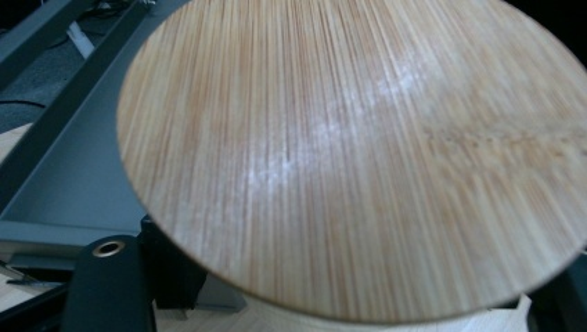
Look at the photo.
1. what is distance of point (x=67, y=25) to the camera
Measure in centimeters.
19.8 cm
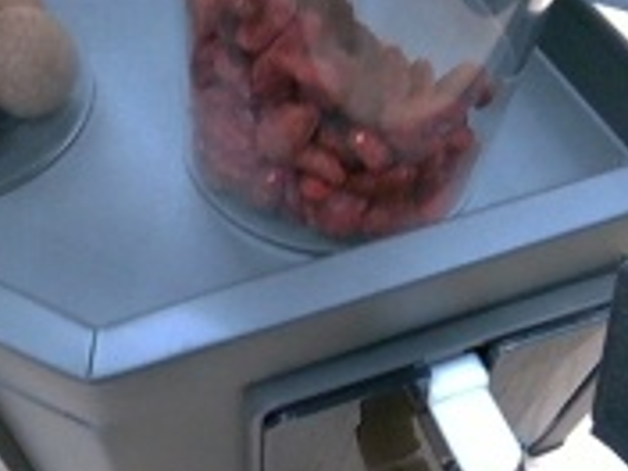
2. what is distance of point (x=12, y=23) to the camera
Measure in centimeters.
13.2 cm
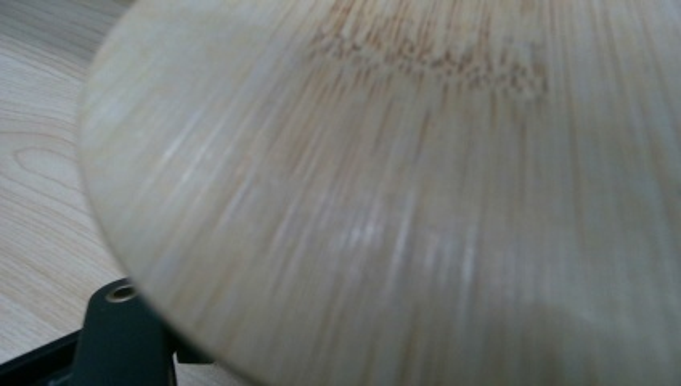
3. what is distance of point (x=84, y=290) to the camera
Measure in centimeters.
12.0 cm
